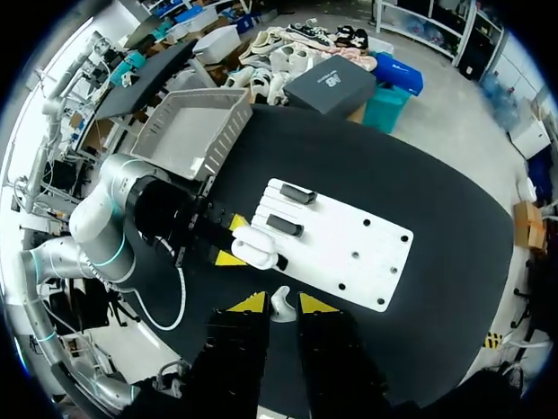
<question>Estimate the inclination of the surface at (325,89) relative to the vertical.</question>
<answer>84°</answer>
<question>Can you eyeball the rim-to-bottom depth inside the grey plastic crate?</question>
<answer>8.0cm</answer>
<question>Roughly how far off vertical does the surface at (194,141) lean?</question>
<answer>90°</answer>
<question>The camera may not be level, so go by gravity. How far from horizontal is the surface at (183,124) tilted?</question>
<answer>0°</answer>
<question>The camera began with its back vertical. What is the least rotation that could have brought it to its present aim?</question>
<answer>71°</answer>
